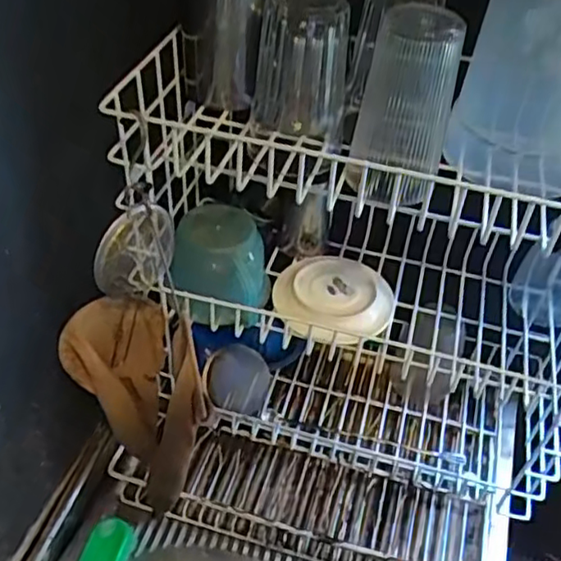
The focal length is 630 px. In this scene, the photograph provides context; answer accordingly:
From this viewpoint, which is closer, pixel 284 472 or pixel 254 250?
pixel 254 250

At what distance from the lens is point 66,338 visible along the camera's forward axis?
60.9 cm

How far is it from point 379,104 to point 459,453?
1.540 ft

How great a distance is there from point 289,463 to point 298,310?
226 mm

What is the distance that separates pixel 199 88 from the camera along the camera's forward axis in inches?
25.06

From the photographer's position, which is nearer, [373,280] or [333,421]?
[373,280]

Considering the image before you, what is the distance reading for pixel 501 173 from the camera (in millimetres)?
563

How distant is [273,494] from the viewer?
2.492ft

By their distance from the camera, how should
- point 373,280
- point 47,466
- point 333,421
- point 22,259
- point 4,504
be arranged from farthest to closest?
point 333,421 > point 373,280 > point 47,466 > point 4,504 > point 22,259

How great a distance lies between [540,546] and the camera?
1.060 metres

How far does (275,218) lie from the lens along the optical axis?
775 mm

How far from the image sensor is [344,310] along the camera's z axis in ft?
2.228

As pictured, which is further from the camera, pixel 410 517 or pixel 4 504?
pixel 410 517

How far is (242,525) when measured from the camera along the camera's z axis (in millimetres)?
723

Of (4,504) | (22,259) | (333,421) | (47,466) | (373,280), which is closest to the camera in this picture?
(22,259)

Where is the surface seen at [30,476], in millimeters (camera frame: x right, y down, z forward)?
(-246, 193, 626)

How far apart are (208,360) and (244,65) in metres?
0.361

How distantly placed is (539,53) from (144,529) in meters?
0.657

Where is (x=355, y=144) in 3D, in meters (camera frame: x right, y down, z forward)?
(0.069, -0.125, 0.589)

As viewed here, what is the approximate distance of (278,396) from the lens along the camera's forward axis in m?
0.872

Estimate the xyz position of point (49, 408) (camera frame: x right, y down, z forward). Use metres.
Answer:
(-0.230, 0.128, 0.633)

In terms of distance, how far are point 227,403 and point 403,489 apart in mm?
243

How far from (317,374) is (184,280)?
30.7 centimetres
